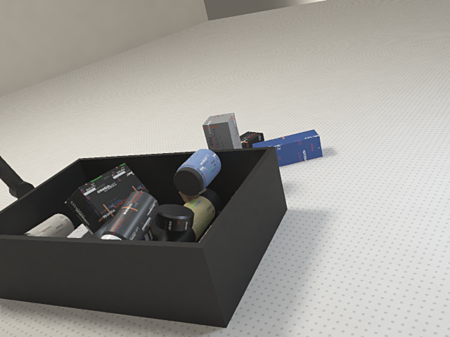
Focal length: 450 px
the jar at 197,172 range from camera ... 1.000 m
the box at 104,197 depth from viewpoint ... 0.981 m
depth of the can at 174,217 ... 0.942 m
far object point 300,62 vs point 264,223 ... point 300,62
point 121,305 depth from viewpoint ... 0.878 m
